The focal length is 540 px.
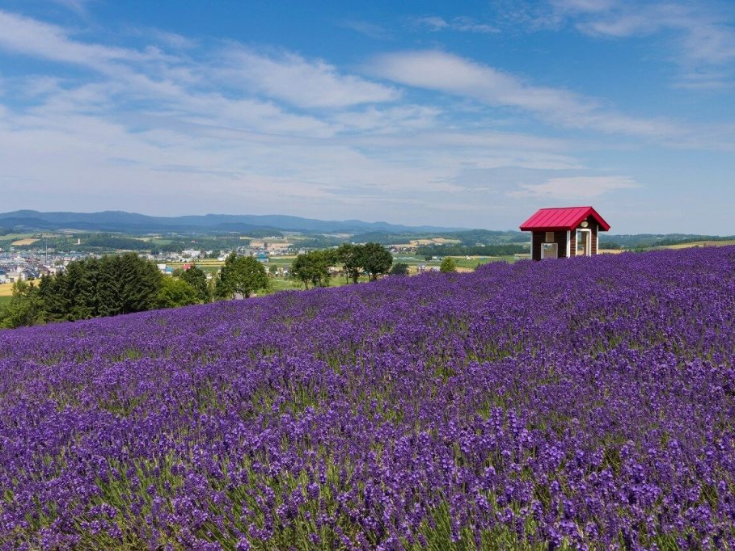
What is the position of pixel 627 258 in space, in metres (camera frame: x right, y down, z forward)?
(4.77, -0.30, 9.93)

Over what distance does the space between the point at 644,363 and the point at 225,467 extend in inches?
101

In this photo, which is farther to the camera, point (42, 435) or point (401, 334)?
point (401, 334)

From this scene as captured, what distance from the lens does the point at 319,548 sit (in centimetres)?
227

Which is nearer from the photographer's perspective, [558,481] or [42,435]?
[558,481]

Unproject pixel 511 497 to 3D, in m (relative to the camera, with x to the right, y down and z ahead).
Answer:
(0.58, 0.89, 2.16)

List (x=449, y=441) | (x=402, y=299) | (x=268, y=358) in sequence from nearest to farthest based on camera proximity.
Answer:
(x=449, y=441), (x=268, y=358), (x=402, y=299)

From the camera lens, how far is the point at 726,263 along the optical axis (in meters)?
7.35

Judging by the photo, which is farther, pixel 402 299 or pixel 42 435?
pixel 402 299

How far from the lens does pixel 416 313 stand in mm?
5715

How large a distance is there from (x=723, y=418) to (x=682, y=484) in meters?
0.69

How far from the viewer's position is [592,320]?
15.0 feet

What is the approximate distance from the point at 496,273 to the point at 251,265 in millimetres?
71757

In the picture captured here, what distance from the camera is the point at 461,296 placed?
21.7 ft

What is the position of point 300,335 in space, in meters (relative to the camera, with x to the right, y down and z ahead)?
(-0.69, 0.62, 5.46)

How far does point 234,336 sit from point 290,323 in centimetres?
88

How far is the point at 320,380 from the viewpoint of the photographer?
387 cm

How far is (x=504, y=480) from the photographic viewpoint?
7.47 ft

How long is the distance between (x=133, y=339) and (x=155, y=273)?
5650 cm

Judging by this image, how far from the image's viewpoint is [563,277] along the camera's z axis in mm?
7608

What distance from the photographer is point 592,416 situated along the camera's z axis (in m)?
2.76

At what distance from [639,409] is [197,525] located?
2.23m

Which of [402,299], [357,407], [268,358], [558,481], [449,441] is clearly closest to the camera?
[558,481]
